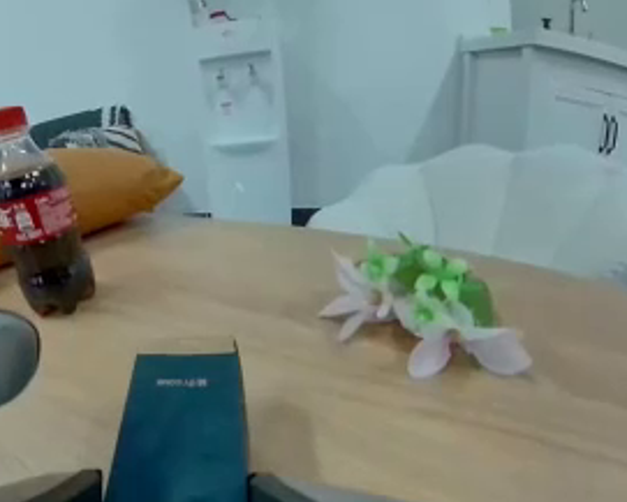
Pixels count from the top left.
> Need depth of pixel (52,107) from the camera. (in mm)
1308 mm
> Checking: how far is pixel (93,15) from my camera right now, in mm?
1185 mm
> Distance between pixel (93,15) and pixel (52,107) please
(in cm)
47.5 cm
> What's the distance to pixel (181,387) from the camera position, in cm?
10.5 cm
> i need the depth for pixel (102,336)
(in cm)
20.0 cm
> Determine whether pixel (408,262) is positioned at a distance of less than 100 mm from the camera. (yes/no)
no
